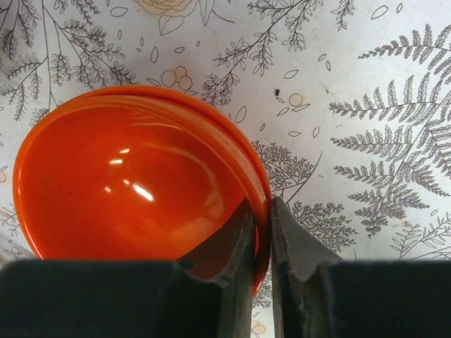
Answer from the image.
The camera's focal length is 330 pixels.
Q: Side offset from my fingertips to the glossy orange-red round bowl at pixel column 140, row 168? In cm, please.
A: left by 6.4 centimeters
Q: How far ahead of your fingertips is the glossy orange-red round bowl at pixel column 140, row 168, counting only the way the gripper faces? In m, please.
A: 0.025 meters
